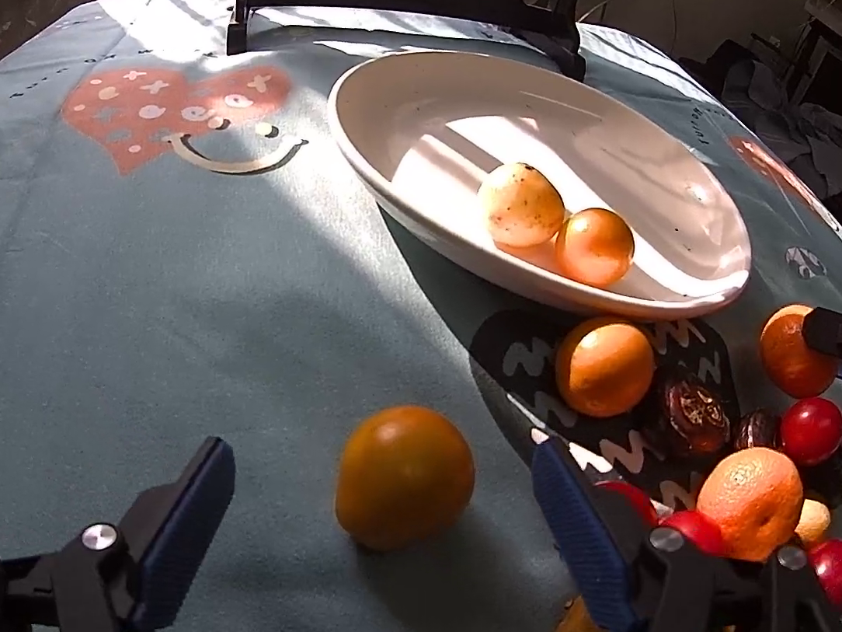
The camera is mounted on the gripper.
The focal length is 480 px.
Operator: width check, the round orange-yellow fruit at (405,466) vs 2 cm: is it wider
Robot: Yes
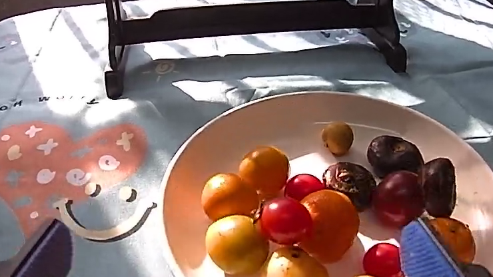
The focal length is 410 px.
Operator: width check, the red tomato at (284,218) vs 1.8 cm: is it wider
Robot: Yes
